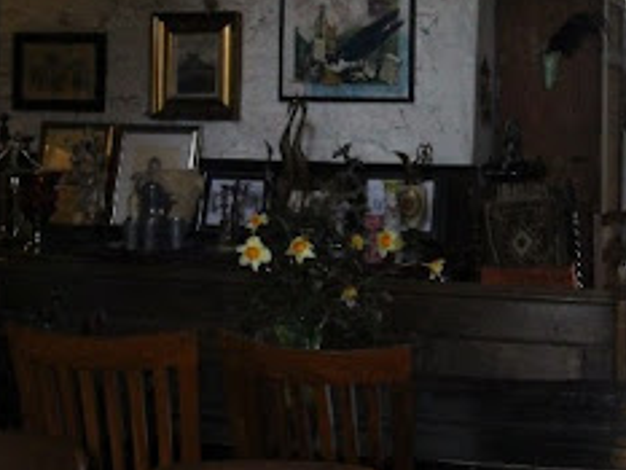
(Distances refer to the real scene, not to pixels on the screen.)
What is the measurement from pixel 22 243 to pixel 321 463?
316 cm

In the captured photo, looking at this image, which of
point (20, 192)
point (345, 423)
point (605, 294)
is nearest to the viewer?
point (345, 423)

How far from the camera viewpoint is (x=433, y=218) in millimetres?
4710

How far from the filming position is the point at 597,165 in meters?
5.02

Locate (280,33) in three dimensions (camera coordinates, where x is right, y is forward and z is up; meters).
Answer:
(-0.15, 4.98, 0.97)

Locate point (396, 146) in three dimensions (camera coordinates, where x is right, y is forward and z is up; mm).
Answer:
(391, 4820, 415)

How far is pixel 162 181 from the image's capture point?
4.89 m

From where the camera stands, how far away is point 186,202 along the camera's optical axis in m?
4.92

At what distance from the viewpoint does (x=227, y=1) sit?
5083 mm

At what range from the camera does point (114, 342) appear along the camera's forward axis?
229 centimetres

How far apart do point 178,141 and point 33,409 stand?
2836 mm

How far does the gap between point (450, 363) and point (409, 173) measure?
156 cm

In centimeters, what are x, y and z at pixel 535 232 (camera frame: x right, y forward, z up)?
(102, 470, 1)

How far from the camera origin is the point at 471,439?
7.81 ft

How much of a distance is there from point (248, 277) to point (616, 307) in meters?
1.23

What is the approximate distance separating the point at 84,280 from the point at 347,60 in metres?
1.70

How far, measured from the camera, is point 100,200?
5.33 m

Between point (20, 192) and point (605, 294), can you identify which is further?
point (20, 192)

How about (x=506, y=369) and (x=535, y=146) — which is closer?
(x=506, y=369)

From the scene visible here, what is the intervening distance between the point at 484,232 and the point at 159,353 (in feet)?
8.54

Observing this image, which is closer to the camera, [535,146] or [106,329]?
[106,329]

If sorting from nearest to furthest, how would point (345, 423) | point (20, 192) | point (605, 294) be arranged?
point (345, 423) < point (605, 294) < point (20, 192)

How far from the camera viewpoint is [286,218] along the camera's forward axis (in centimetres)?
270
